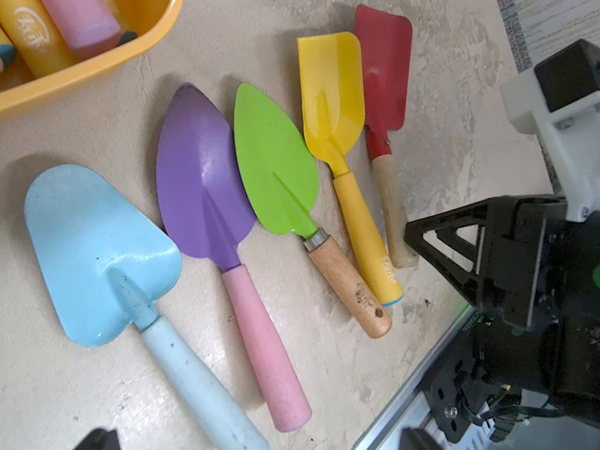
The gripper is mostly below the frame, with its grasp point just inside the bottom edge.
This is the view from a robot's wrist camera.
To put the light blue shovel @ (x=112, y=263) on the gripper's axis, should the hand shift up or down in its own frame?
Down.
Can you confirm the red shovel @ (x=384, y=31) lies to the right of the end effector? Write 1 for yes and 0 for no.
1
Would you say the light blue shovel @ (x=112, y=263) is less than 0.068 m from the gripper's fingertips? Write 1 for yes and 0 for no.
0
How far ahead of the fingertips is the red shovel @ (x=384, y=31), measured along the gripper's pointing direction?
30.6 cm.
